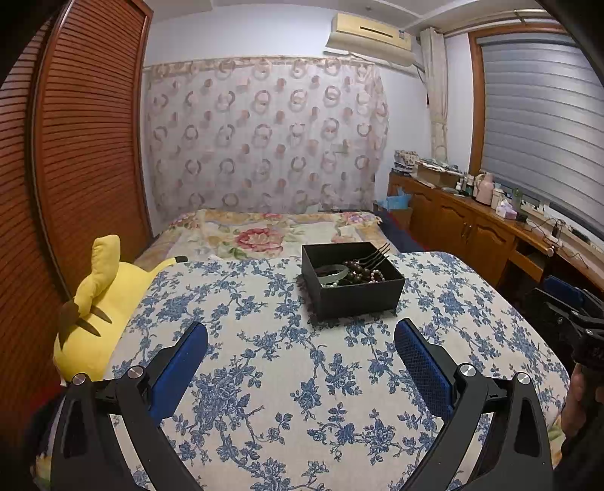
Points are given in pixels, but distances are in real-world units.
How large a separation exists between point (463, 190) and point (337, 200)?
1.224 metres

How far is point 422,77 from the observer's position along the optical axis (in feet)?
5.619

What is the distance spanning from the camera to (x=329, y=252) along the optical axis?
411mm

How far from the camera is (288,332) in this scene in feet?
0.971

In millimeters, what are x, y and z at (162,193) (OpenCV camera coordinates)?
(-1341, -610, 1898)

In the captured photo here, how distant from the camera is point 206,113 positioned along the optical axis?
1649 millimetres

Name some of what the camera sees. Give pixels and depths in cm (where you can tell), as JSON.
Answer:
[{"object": "dark hair fork", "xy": [379, 253], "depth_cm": 37.7}, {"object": "black jewelry box", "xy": [353, 281]}, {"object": "pale bangle", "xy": [332, 272]}, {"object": "blue-flowered worktop", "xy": [264, 362], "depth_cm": 25.0}]

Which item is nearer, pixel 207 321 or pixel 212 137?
pixel 207 321

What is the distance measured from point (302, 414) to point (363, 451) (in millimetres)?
73

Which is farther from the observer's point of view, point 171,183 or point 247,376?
point 171,183

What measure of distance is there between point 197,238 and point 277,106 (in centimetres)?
143.4

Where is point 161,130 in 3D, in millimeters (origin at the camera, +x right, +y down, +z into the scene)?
(-1289, -1160, 1608)

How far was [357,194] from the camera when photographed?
2.255 m

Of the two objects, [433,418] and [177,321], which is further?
[177,321]

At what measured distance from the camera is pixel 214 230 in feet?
4.110

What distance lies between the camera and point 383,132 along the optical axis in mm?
1975

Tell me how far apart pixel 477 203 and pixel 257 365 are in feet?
5.969

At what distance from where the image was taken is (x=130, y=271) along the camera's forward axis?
0.514 metres
